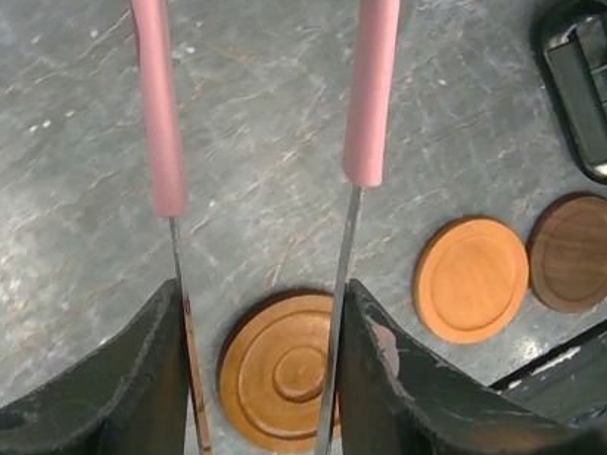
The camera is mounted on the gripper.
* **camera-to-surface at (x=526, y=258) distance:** 460 mm
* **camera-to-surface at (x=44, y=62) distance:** 332 mm
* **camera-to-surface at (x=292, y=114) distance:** 386 mm
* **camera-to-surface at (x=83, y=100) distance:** 343 mm
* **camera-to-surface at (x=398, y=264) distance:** 434 mm
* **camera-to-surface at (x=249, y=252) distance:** 395 mm
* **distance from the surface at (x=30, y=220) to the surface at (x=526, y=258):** 331 mm
